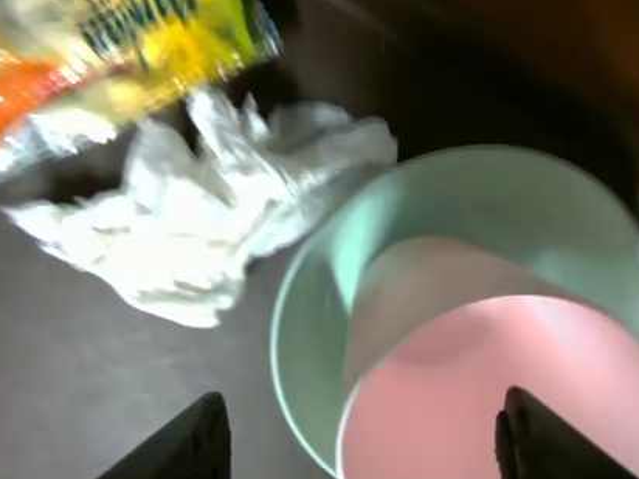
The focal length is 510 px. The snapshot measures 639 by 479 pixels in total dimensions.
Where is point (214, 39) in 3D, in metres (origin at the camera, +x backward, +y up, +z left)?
(-0.157, 0.061, 0.032)

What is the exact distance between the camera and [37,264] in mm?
191

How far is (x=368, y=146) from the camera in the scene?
172mm

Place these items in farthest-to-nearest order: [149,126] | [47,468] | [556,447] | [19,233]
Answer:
[47,468]
[19,233]
[149,126]
[556,447]

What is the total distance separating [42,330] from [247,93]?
118mm

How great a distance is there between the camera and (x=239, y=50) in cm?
15.6

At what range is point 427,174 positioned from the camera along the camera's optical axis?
15.1 cm

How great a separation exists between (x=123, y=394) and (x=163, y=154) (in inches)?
4.05

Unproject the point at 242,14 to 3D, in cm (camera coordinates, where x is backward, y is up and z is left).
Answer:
(-15.6, 6.8, 2.3)

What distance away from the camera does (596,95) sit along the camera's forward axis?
0.591ft

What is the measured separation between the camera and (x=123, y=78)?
6.39 inches

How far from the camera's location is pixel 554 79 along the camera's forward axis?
179 mm

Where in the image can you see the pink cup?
[445, 414]

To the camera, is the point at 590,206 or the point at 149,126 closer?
the point at 590,206

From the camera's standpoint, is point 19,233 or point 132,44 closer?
point 132,44

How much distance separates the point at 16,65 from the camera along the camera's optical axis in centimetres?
16.2

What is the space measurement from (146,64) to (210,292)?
7.5 centimetres

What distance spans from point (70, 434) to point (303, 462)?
0.312 ft

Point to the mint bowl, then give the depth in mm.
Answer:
(467, 205), 157 mm
